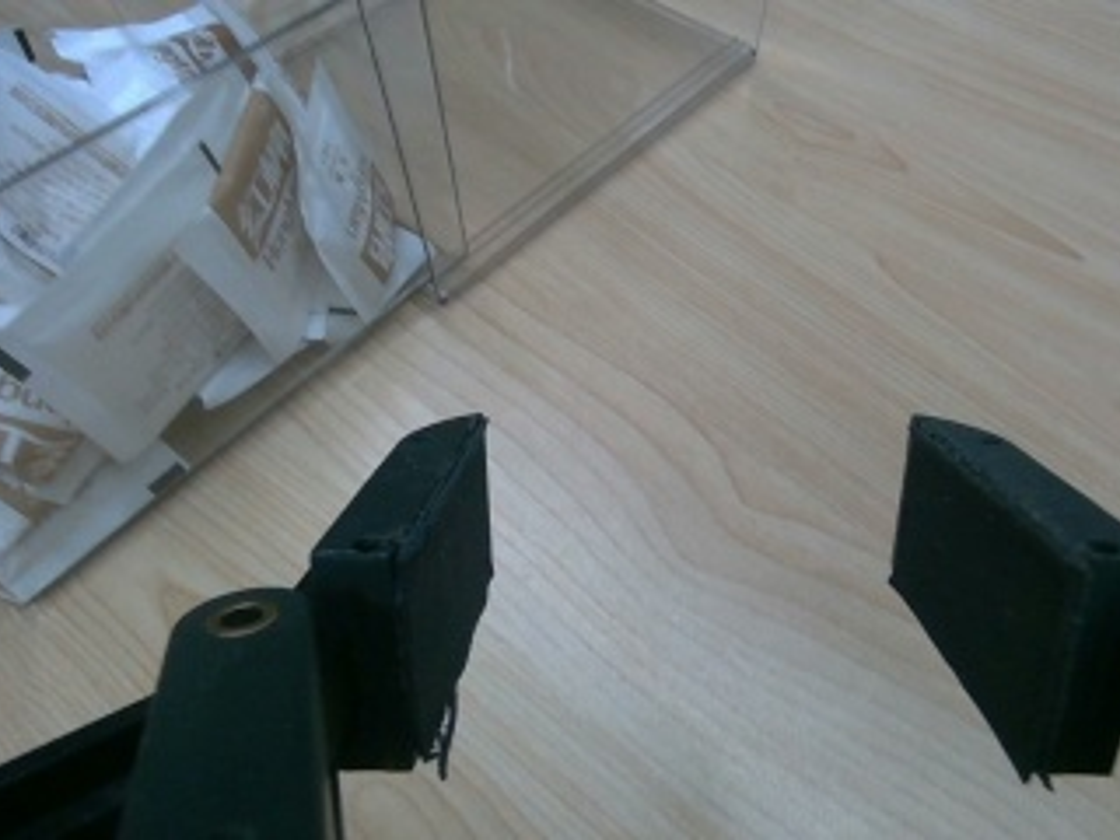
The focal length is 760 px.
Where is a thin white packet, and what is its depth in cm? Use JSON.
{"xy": [127, 334], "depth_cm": 17.6}
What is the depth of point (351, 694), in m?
0.072
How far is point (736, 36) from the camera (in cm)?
33.3
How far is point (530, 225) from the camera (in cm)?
26.7
